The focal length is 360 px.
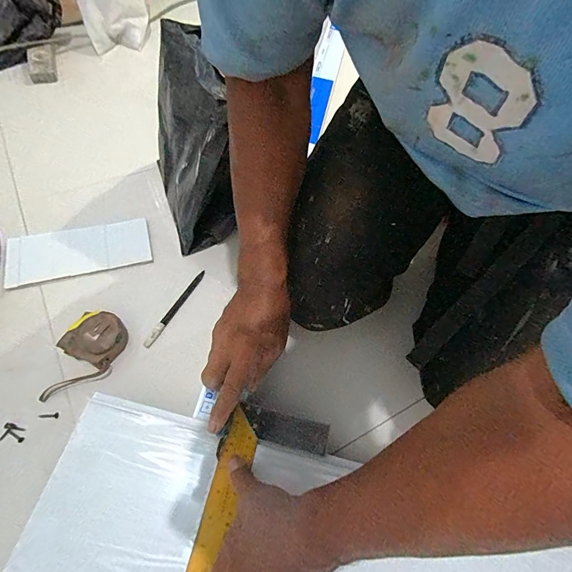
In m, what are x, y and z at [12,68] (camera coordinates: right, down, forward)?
(-0.622, -0.494, 0.808)

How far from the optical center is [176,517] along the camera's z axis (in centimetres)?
38.5

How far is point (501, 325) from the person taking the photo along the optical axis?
402 millimetres

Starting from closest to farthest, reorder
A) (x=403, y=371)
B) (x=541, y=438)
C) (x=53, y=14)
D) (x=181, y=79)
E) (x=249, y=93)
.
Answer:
(x=541, y=438)
(x=249, y=93)
(x=181, y=79)
(x=403, y=371)
(x=53, y=14)

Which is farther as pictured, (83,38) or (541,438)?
(83,38)

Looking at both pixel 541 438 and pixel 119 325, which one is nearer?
pixel 541 438

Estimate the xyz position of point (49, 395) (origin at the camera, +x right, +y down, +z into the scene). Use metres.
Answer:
(-0.313, 0.145, 0.470)

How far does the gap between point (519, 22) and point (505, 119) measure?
0.055 meters

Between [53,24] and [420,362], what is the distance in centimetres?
108.4

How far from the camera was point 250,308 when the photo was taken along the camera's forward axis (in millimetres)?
401

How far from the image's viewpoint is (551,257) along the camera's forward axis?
37.6 cm

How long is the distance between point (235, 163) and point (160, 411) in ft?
1.004

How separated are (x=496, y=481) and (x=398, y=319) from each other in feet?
1.227

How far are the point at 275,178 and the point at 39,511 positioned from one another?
0.431 meters

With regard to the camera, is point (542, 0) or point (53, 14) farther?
point (53, 14)

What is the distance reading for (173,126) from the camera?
52.5 cm

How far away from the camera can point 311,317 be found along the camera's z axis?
46.8 cm

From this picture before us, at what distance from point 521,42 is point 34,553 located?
55.9cm

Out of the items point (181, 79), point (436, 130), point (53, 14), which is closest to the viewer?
point (436, 130)

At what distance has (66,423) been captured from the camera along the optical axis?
0.463 meters

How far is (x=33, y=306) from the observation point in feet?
1.749

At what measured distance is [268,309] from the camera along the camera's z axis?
40.6 cm

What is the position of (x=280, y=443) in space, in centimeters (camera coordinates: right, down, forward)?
(-0.7, 19.5, 43.9)
